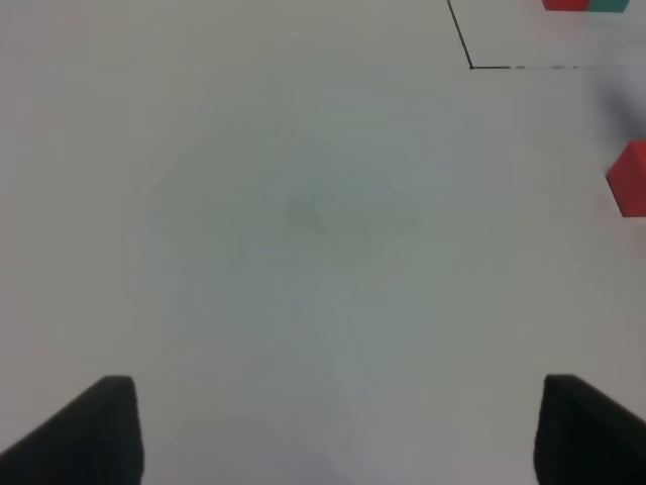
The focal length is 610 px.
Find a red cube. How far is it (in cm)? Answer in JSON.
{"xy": [627, 176], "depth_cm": 44.4}
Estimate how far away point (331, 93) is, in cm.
49.5
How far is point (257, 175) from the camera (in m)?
0.445
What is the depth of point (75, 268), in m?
0.394
